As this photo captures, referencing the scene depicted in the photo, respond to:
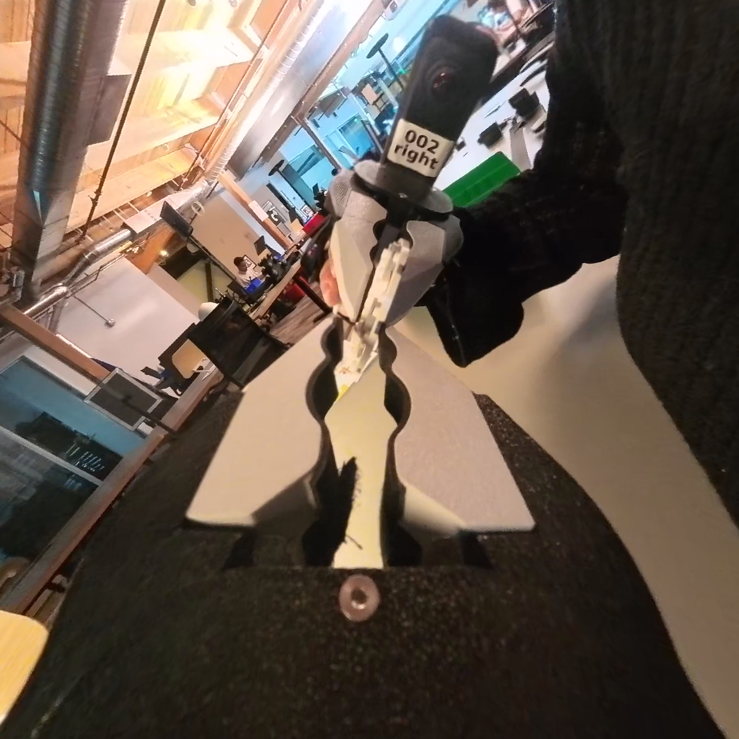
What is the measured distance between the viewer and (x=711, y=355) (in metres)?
0.156

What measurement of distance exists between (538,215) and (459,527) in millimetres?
339

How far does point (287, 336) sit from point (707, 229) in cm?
485.4

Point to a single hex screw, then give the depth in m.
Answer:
(359,604), 0.054 m

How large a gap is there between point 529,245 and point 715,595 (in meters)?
0.272

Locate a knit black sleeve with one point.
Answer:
(608,175)

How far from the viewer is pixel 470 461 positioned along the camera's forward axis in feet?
0.252

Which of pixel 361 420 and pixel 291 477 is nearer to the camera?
pixel 291 477

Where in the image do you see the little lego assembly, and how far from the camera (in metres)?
(389,271), 0.143 metres

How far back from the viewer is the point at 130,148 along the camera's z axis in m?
4.323

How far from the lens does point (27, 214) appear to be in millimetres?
3060

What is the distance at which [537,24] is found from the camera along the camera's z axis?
352.0 cm

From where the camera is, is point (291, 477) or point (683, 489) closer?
point (291, 477)

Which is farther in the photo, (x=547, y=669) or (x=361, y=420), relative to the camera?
(x=361, y=420)

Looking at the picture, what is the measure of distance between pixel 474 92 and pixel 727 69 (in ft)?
0.357

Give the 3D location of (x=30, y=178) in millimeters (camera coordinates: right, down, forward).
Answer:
(-2861, -1602, 2706)

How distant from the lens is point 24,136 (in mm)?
2454

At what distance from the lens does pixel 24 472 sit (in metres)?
4.469

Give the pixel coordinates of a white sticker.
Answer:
(418, 155)

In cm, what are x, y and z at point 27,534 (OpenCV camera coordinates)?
(-240.6, 116.4, 231.5)

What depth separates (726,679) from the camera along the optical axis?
0.555ft
